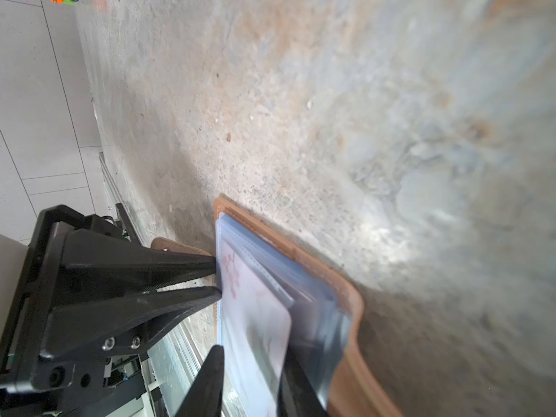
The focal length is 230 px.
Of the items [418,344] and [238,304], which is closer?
[418,344]

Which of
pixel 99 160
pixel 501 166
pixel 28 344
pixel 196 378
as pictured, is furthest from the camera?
pixel 99 160

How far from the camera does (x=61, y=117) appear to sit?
0.472 m

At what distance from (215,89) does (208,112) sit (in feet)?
0.040

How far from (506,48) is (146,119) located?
0.225 metres

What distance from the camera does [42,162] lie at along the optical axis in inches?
18.92

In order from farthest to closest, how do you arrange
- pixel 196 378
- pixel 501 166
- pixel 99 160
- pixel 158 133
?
1. pixel 99 160
2. pixel 158 133
3. pixel 196 378
4. pixel 501 166

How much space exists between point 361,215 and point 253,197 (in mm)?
50

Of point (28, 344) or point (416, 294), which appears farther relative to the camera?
point (28, 344)

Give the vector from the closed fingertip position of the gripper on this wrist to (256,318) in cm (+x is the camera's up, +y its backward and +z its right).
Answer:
(0.9, -1.2, 0.2)

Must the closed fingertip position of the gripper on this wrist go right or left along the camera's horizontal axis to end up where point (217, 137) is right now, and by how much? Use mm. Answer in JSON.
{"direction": "left", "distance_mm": 19}

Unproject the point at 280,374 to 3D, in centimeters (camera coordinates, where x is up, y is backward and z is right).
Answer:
(-5.5, -8.2, 0.1)

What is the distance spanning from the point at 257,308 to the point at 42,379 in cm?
10.4

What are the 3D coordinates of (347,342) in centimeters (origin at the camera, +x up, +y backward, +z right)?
(-4.1, -7.8, 2.2)

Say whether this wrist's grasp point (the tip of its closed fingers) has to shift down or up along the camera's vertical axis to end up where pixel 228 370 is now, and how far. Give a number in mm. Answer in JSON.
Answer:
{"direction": "down", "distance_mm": 40}

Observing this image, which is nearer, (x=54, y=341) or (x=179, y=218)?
(x=54, y=341)

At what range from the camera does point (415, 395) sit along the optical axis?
6.7 cm

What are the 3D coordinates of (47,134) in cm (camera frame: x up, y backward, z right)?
(15.6, -46.7, -51.6)

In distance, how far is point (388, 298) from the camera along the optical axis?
0.068m

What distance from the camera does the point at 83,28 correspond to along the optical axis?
1.147 ft

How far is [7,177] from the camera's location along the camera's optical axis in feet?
1.473

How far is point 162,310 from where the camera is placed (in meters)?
0.123

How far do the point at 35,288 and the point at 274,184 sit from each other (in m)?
0.139

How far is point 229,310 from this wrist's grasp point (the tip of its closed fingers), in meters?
0.041

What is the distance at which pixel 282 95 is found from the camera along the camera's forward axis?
81 millimetres

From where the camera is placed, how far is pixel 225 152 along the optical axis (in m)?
0.114

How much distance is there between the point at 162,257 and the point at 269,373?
0.284 feet
